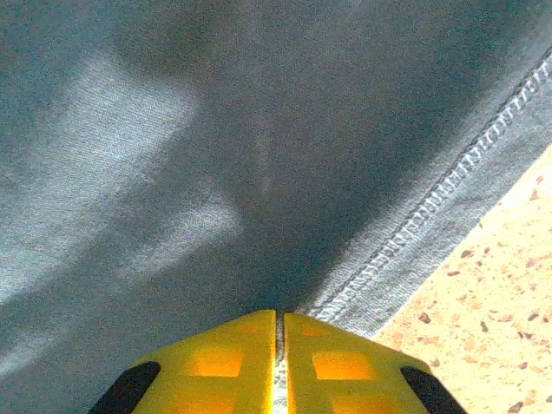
does point [318, 159] exceed 20 cm in distance from the camera
no
How far is point [45, 54] from me, looking through this camera? Roughly is fine. Use a full sentence.
The camera is separated from point [45, 54] by 8 cm.
How far back from the lens is point [388, 284]? Roughly is fine. Use a full sentence.
The depth of point [388, 284] is 9 cm.
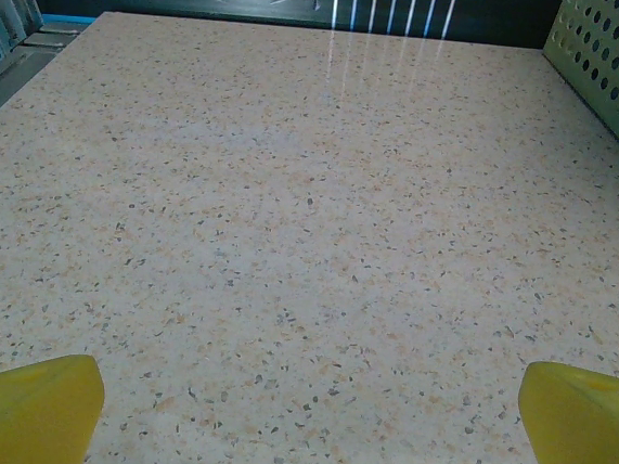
does point [585, 12] exceed 50 cm in distance from the camera
no
How far is point [156, 299] from me, looking through this camera? Roughly is fine. Use a full sentence.
The camera is separated from point [156, 299] by 19 cm.
How far back from the lens is point [245, 241]? Roughly is fine. Use a full sentence.
The depth of point [245, 241] is 22 cm.
